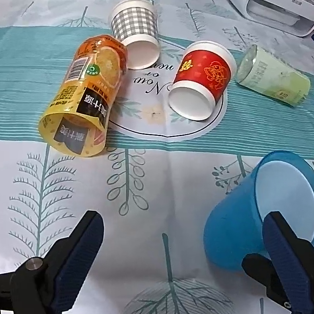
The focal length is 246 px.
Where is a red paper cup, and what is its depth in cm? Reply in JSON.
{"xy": [201, 80], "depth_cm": 24.8}
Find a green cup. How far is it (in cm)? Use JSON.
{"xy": [273, 76], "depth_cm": 31.2}
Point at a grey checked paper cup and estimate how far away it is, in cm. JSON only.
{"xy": [136, 26], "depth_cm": 27.2}
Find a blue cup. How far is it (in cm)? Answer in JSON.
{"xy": [237, 223], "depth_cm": 14.6}
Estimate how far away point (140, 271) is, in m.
0.181
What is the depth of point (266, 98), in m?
0.358
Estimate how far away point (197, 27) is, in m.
0.427
